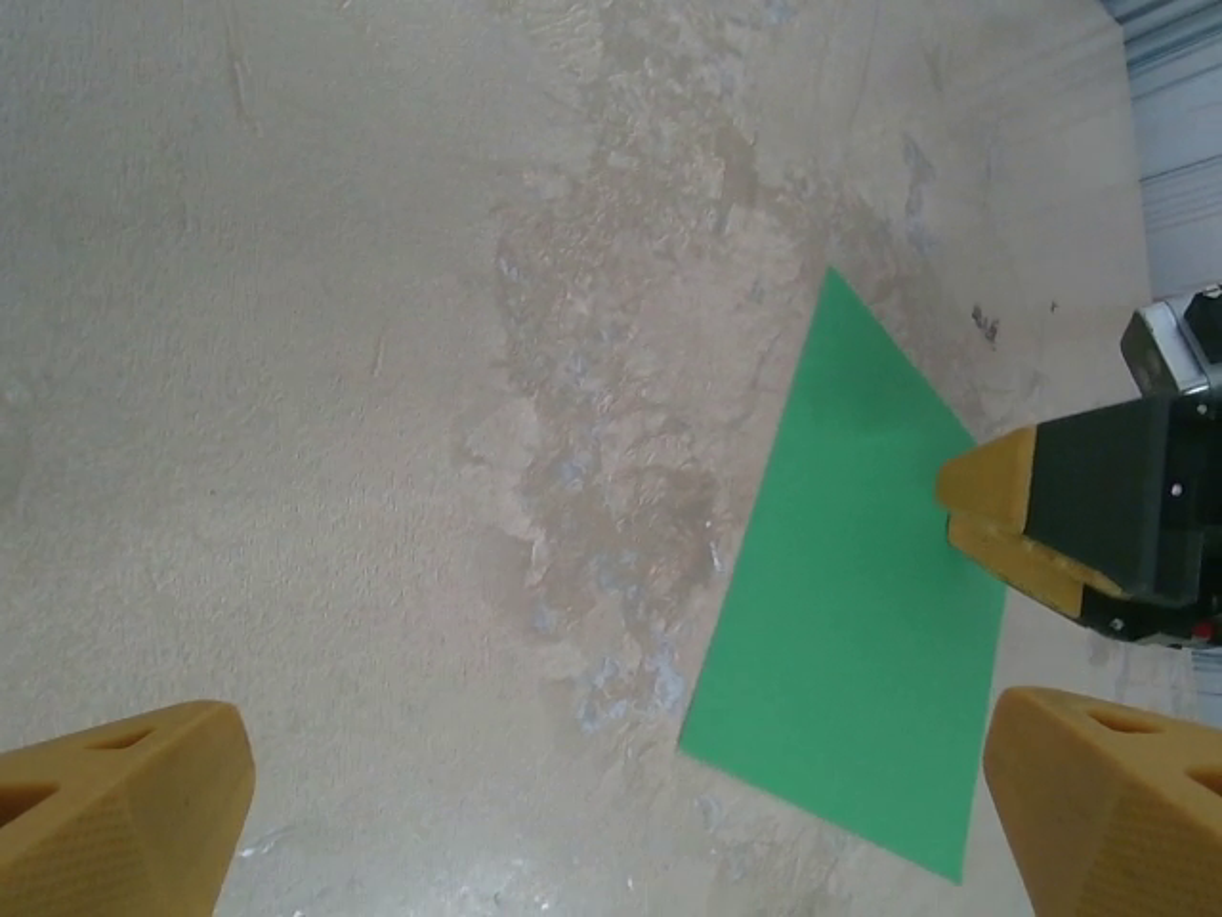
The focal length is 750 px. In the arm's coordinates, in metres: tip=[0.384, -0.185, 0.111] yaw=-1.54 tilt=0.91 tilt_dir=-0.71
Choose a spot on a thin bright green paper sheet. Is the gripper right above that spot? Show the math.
Thin bright green paper sheet: at (842, 698)
Going straight down, the gripper lands at: (336, 662)
Offset right in the picture ~ 0.196 m
Offset up in the picture ~ -0.026 m
Picture right, in the arm's axes = (cos(yaw), sin(yaw)) = (cos(-1.54), sin(-1.54)) = (0.031, -1.000)
Picture up, in the arm's axes = (-sin(yaw), cos(yaw)) = (1.000, 0.031)
Move = offset right * picture right + offset up * picture up = 0.196 * (0.031, -1.000) + (-0.026) * (1.000, 0.031) = (-0.020, -0.197) m
Target = tip + move = (0.384, -0.185) + (-0.020, -0.197) = (0.364, -0.382) m
Length of the move = sqrt((-0.020)**2 + (-0.197)**2) = 0.198 m
Lined up (within 0.02 m)? 0.198 >= 0.02, so no
